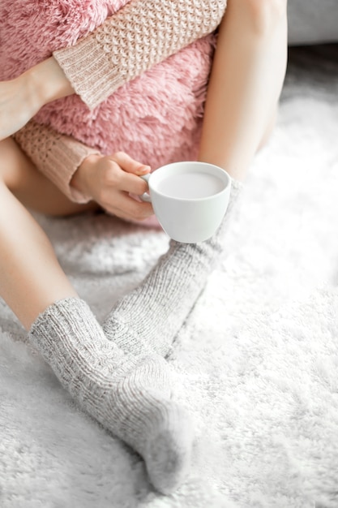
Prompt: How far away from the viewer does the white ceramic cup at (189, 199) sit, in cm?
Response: 117.7 cm

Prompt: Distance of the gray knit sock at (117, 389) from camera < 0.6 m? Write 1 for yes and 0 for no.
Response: 0

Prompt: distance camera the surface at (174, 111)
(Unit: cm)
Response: 140.1 cm

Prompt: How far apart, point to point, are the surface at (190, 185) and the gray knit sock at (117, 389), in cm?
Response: 26.5 cm

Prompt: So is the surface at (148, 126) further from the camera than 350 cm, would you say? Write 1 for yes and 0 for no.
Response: 0

